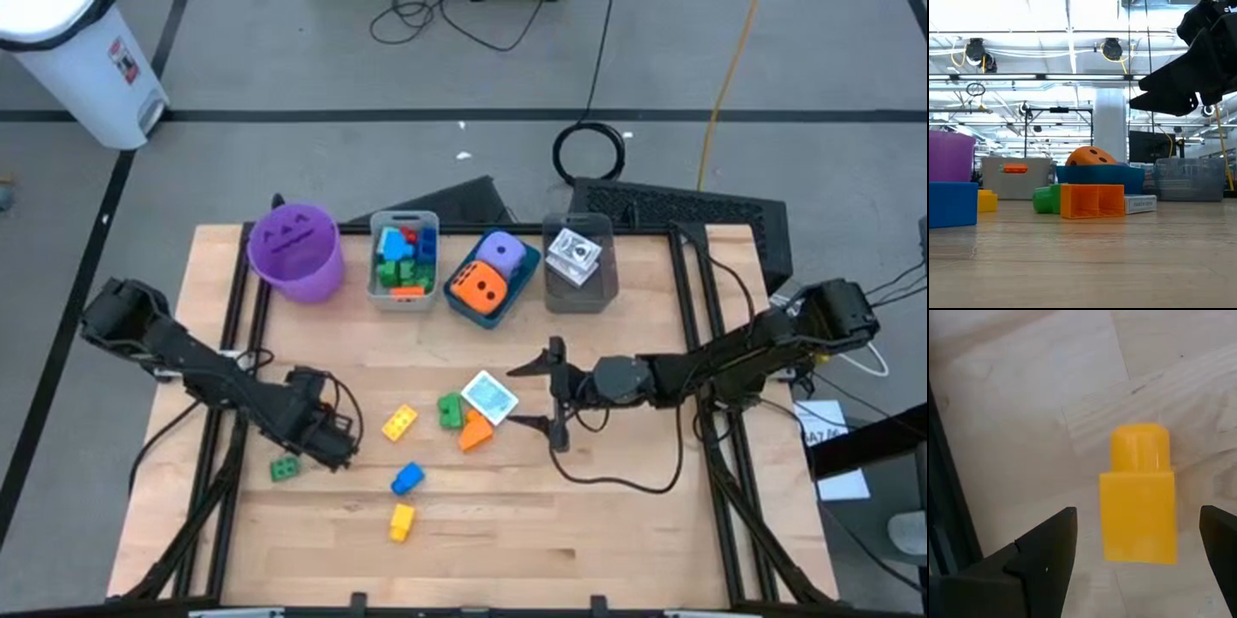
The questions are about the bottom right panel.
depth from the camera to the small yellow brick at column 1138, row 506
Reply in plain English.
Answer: The camera is 12.0 cm from the small yellow brick at column 1138, row 506.
